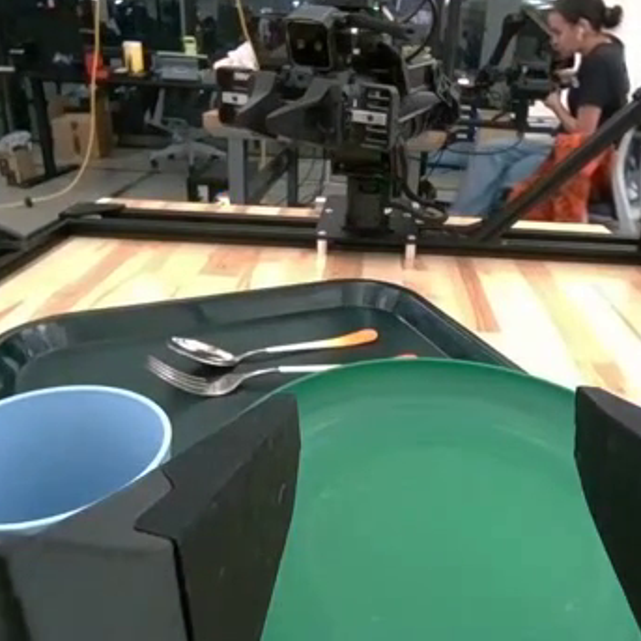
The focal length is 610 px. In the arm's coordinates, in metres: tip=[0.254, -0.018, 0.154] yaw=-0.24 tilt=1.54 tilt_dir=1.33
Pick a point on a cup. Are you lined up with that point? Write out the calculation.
Cup: pixel (21, 464)
Spot straight below the gripper: below the picture
Error right in the picture ≈ -0.141 m
Error up in the picture ≈ 0.095 m
Picture right, in the arm's axes = (cos(yaw), sin(yaw)) = (cos(-0.24), sin(-0.24)) = (0.971, -0.238)
Picture up, in the arm's axes = (-sin(yaw), cos(yaw)) = (0.238, 0.971)
Move = error right × picture right + error up × picture up = -0.141 × (0.971, -0.238) + 0.095 × (0.238, 0.971) = (-0.114, 0.126) m
Goal = tip + move = (0.254, -0.018) + (-0.114, 0.126) = (0.140, 0.108) m
Distance to move = √((-0.114)² + 0.126²) = 0.170 m
Lined up (within 0.02 m)? 0.170 ≥ 0.02, so no
